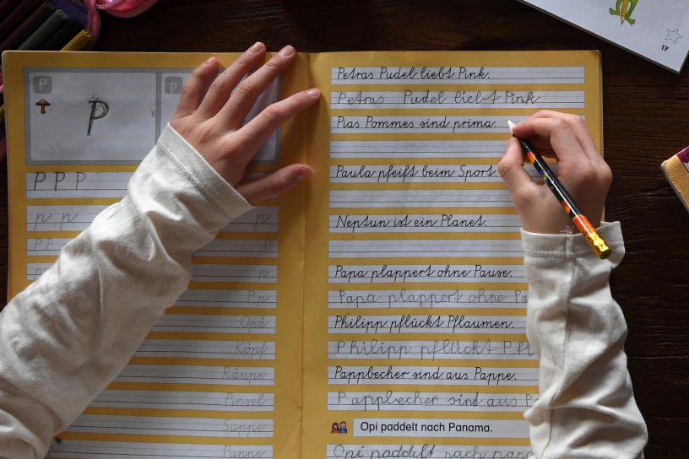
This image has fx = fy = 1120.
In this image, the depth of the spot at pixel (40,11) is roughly 80 centimetres.
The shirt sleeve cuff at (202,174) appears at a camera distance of 76 centimetres.
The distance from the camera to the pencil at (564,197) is 75 centimetres.
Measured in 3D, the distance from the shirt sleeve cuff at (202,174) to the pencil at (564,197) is 25 centimetres.
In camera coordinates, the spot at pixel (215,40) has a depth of 81 centimetres.
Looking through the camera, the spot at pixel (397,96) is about 80 centimetres away.
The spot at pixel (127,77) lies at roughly 80 centimetres from the camera.
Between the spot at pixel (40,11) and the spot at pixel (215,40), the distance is 12 centimetres.
